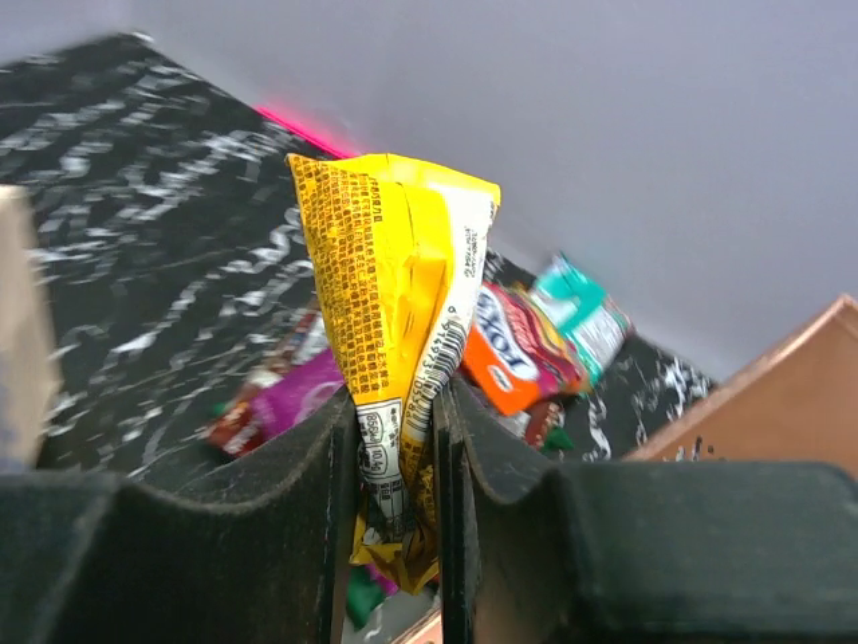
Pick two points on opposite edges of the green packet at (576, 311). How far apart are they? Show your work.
Real span ≈ 12.6 cm
Opposite edges: (543, 272), (614, 356)
Span in the image = sqrt((614 - 543)^2 + (356 - 272)^2) = 110 px
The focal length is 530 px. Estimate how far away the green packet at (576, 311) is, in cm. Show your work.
Distance from the camera = focal length * real span / span in the image = 530 * 12.6 / 110 = 60.7 cm
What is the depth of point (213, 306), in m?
0.484
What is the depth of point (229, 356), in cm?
45.8
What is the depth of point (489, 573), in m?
0.061
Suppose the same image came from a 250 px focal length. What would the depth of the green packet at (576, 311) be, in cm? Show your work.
Distance from the camera = focal length * real span / span in the image = 250 * 12.6 / 110 = 28.6 cm
